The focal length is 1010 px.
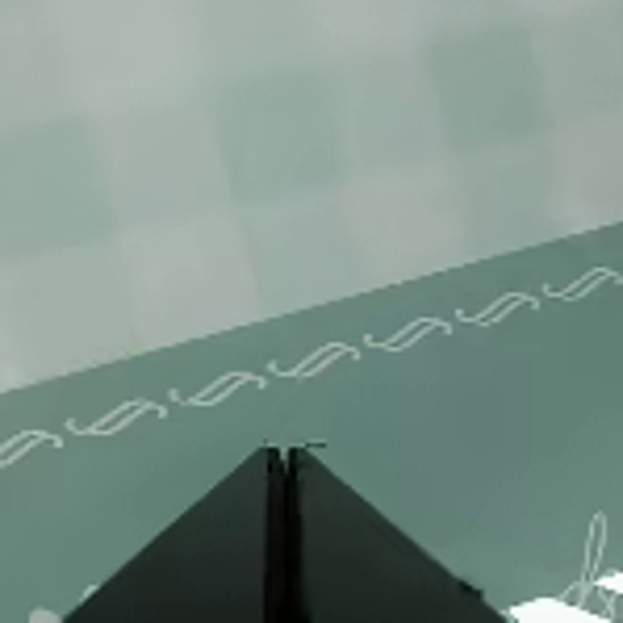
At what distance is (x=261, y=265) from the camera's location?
13.39 inches

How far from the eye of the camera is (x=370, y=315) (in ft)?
1.157

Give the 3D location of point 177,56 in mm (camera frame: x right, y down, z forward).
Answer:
(-43, -82, 325)

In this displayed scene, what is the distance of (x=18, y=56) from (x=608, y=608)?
0.966 feet

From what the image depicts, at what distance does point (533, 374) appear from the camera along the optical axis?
14.65 inches

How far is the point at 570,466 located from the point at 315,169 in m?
0.149

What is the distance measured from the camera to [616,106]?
37.2cm

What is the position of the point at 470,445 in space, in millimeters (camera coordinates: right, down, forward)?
(58, 49, 368)

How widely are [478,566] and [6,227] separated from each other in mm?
208

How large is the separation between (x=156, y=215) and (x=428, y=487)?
13.8 cm

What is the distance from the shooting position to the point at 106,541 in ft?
1.097

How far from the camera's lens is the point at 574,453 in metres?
0.380

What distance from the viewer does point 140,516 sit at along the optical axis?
33.7cm

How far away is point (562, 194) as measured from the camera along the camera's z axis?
0.369m

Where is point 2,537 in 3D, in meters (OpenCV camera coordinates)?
(-0.101, 0.074, 0.325)

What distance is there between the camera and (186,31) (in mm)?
324

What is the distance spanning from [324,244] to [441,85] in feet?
0.226

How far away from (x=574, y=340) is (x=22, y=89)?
214mm
